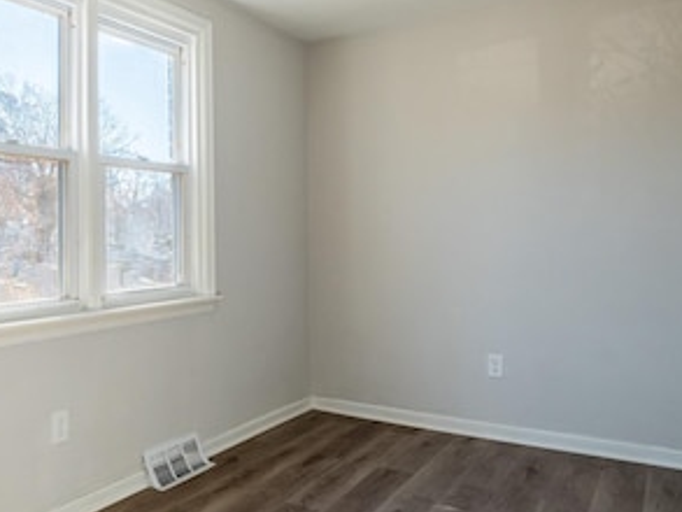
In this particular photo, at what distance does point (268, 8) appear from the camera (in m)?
3.69

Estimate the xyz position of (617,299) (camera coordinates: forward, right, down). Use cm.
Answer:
(375, 144, 22)

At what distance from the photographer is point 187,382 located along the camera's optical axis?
333 cm

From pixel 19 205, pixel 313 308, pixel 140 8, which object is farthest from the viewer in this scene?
pixel 313 308

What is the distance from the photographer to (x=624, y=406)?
12.3 ft

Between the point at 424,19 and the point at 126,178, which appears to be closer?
the point at 126,178

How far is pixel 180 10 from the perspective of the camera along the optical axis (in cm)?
319

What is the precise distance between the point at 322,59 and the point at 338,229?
1180 millimetres

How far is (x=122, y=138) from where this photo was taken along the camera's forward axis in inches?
116

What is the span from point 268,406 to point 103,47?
2.38 m

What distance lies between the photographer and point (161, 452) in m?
3.11

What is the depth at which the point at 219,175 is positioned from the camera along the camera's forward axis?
11.7 feet

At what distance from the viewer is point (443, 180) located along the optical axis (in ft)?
13.4

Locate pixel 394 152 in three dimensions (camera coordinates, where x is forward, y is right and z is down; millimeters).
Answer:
(4205, 312, -676)

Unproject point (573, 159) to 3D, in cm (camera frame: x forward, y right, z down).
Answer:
(379, 124, -55)

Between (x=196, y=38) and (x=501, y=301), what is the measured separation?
2321 mm

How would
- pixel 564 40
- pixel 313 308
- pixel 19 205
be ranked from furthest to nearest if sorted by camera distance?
pixel 313 308 → pixel 564 40 → pixel 19 205

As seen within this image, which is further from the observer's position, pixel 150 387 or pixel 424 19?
pixel 424 19

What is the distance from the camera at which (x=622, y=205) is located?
3.71m

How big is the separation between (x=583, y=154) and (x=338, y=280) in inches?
65.0

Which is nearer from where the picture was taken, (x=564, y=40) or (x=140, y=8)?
(x=140, y=8)

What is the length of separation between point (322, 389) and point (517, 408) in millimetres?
1260

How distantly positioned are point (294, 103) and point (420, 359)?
1.87 meters
